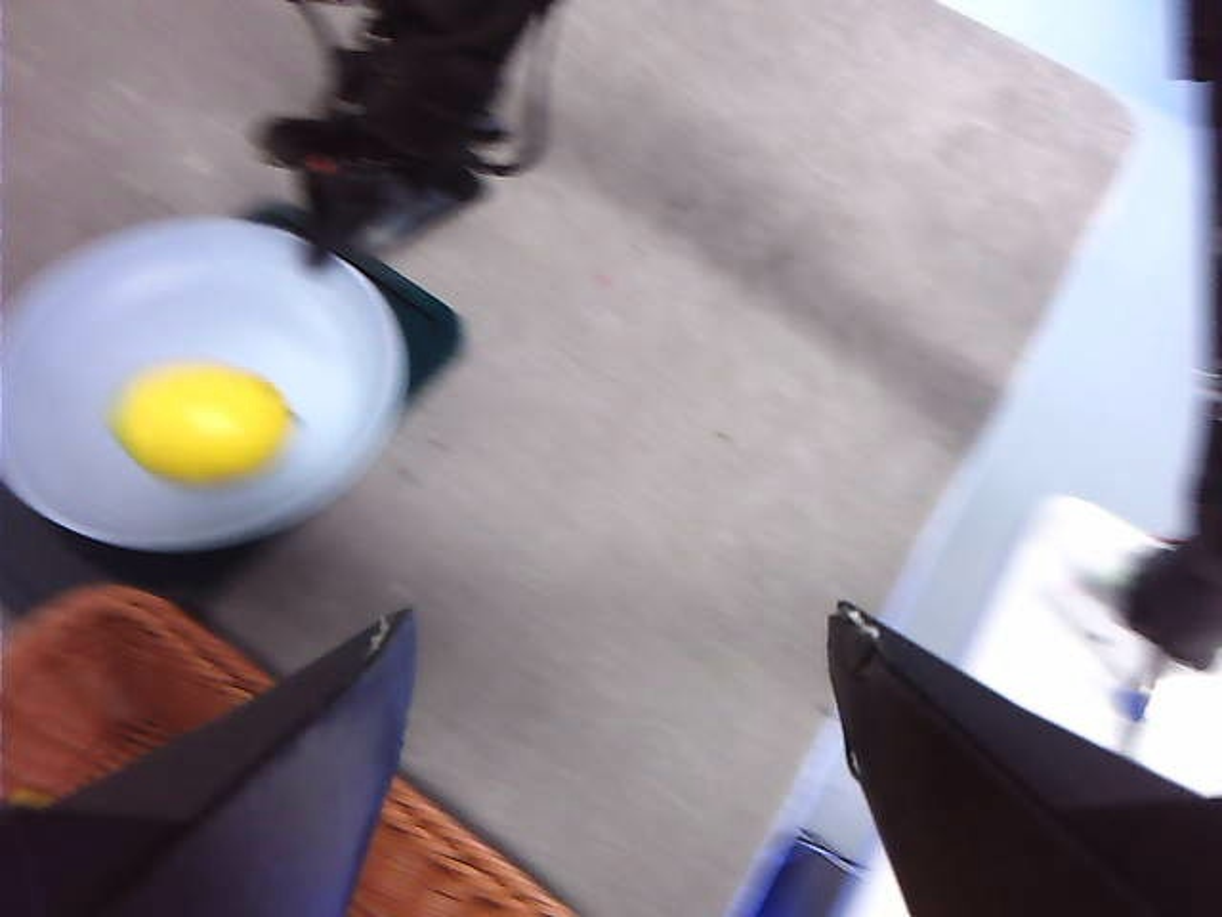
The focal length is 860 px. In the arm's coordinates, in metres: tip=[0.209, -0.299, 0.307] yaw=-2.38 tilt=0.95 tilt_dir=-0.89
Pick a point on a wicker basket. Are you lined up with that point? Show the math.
Wicker basket: pixel (111, 673)
Where the gripper would land if lowered straight down: (551, 899)
Offset right in the picture ≈ -0.195 m
Offset up in the picture ≈ 0.081 m
Picture right, in the arm's axes = (cos(yaw), sin(yaw)) = (cos(-2.38), sin(-2.38)) = (-0.724, -0.690)
Picture up, in the arm's axes = (-sin(yaw), cos(yaw)) = (0.690, -0.724)
Move = offset right × picture right + offset up × picture up = -0.195 × (-0.724, -0.690) + 0.081 × (0.690, -0.724) = (0.197, 0.076) m
Target = tip + move = (0.209, -0.299) + (0.197, 0.076) = (0.406, -0.223) m
Distance to move = √(0.197² + 0.076²) = 0.211 m
Lined up (within 0.02 m)? 0.211 ≥ 0.02, so no
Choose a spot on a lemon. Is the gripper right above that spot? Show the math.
Lemon: pixel (197, 421)
Where the gripper would land if lowered straight down: (551, 899)
Offset right in the picture ≈ -0.182 m
Offset up in the picture ≈ 0.198 m
Picture right, in the arm's axes = (cos(yaw), sin(yaw)) = (cos(-2.38), sin(-2.38)) = (-0.724, -0.690)
Picture up, in the arm's axes = (-sin(yaw), cos(yaw)) = (0.690, -0.724)
Move = offset right × picture right + offset up × picture up = -0.182 × (-0.724, -0.690) + 0.198 × (0.690, -0.724) = (0.268, -0.018) m
Target = tip + move = (0.209, -0.299) + (0.268, -0.018) = (0.477, -0.317) m
Distance to move = √(0.268² + (-0.018)²) = 0.269 m
Lined up (within 0.02 m)? 0.269 ≥ 0.02, so no
